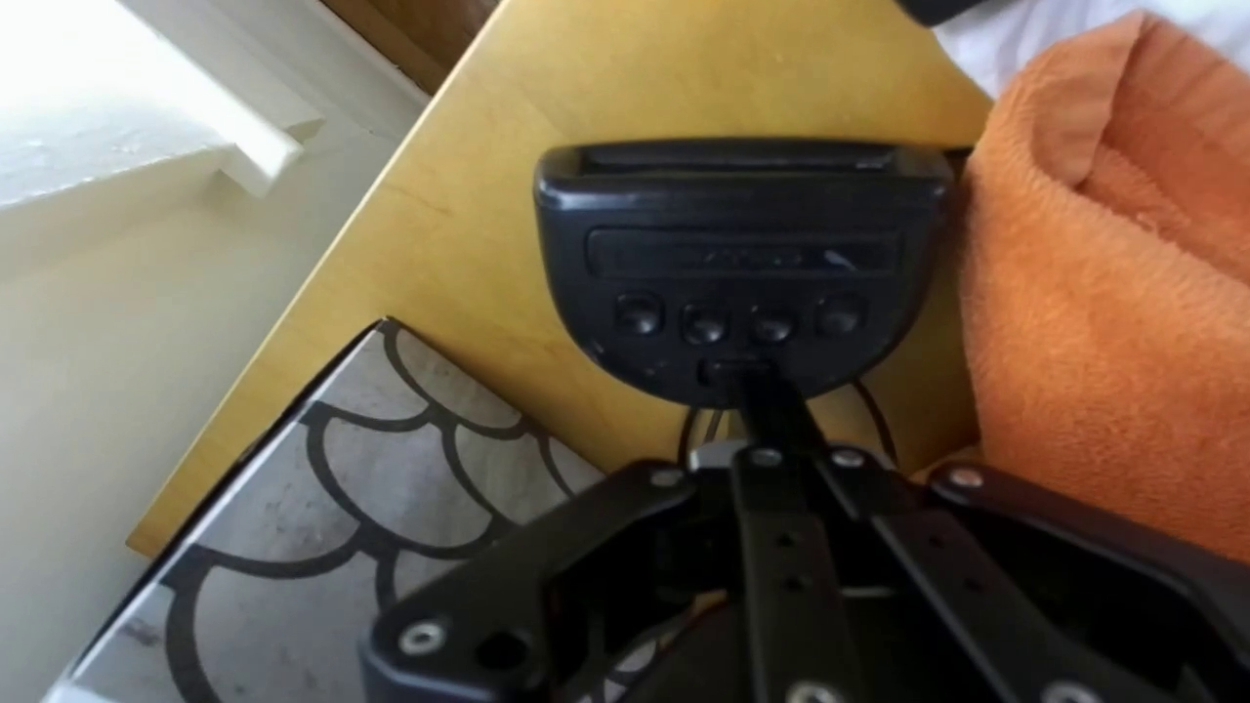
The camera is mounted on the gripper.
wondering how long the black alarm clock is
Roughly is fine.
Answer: 85 millimetres
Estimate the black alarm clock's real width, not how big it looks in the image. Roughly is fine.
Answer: 53 millimetres
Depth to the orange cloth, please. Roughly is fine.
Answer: 153 millimetres
